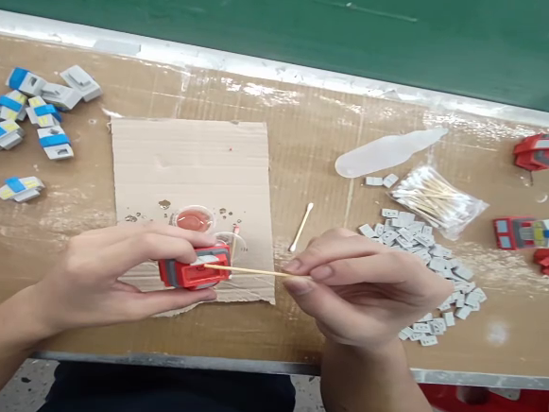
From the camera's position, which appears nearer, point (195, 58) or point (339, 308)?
point (339, 308)

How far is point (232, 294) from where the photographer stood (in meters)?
0.282

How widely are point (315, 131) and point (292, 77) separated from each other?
80 millimetres

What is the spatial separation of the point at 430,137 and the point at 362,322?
0.635ft

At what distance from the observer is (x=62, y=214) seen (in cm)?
23.8

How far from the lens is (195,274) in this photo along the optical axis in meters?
0.178

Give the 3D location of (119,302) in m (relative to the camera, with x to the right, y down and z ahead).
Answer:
(-0.092, 0.077, 0.155)

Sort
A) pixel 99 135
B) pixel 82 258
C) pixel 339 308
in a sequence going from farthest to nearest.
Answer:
pixel 99 135
pixel 339 308
pixel 82 258

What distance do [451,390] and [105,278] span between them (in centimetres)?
135.0

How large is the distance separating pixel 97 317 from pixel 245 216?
0.608 ft

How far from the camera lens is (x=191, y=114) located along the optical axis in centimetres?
30.3

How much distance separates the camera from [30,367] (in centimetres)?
72.0

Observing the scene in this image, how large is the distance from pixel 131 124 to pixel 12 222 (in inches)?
6.62

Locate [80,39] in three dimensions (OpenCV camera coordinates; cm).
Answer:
(-19.1, -22.1, 27.5)

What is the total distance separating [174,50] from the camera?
31.1cm

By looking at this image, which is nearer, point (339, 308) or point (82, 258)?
point (82, 258)

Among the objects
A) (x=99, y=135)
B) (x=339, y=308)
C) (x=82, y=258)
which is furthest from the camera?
(x=99, y=135)

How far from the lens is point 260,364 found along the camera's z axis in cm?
29.1

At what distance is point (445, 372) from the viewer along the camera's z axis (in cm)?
37.8

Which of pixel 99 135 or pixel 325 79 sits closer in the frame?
pixel 99 135

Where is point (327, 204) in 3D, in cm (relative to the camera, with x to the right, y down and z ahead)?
(5.2, 0.0, 34.6)

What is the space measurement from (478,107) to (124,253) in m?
0.469

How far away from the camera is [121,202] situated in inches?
10.16
